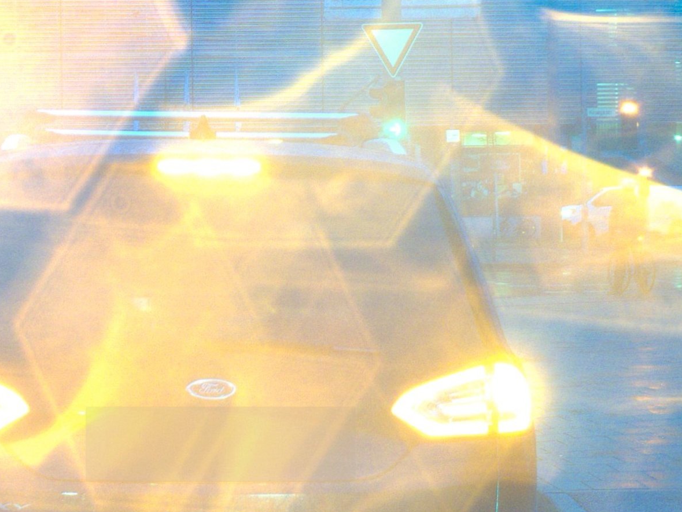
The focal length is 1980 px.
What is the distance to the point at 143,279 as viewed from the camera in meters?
4.72

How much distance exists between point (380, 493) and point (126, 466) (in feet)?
1.99

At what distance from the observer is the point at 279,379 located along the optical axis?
4739 millimetres

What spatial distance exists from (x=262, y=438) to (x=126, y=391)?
1.12ft

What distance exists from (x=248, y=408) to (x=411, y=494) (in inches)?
17.2

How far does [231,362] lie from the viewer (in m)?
4.72

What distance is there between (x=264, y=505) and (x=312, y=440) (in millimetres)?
194

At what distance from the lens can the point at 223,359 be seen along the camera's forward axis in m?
4.71

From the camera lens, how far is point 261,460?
15.4ft

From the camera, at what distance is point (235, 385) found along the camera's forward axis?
4727 millimetres

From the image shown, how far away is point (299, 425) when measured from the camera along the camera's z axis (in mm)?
4671

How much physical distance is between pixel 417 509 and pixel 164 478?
2.03ft

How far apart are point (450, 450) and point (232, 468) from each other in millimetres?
544

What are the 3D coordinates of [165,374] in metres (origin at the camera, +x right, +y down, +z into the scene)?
(-0.42, 0.28, 4.68)

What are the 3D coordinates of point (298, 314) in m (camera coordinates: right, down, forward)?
(-0.10, 0.14, 4.77)

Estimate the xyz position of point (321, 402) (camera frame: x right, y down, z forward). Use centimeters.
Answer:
(-5, 35, 472)

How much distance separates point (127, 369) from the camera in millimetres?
4696

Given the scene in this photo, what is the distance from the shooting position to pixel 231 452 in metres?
4.72
